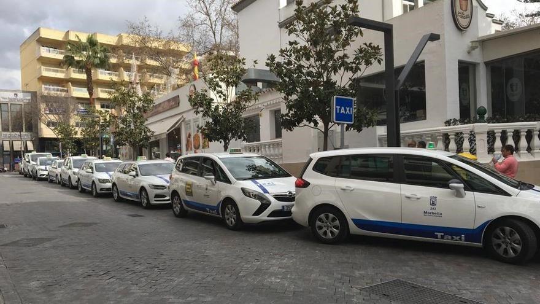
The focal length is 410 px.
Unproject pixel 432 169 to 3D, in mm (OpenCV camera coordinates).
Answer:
(2479, 272, 6191)

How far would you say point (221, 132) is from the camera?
1491 cm

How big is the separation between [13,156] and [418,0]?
55318 millimetres

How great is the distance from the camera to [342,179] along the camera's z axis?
694 centimetres

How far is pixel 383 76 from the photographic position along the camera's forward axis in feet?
45.2

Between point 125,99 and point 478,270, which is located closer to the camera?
point 478,270

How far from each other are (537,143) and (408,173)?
5.50 m

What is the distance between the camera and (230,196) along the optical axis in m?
8.35

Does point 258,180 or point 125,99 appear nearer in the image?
point 258,180

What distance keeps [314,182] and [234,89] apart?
13548mm

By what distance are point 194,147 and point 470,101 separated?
15040 mm

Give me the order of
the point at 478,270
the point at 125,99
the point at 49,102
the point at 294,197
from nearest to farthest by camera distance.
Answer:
the point at 478,270 → the point at 294,197 → the point at 125,99 → the point at 49,102

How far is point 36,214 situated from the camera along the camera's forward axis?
1166 cm

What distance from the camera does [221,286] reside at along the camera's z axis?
194 inches

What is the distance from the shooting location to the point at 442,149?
1061 centimetres

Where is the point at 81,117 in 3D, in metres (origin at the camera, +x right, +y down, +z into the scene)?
(-15.52, -2.83, 33.34)

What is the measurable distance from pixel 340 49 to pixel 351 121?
2316 mm

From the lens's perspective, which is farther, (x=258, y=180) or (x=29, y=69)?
(x=29, y=69)

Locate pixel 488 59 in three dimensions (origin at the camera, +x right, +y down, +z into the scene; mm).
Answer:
(6782, -2861, 12602)

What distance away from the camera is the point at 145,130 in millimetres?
24438

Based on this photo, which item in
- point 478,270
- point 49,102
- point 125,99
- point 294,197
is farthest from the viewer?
point 49,102

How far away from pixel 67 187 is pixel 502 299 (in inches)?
864

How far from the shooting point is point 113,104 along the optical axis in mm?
26156
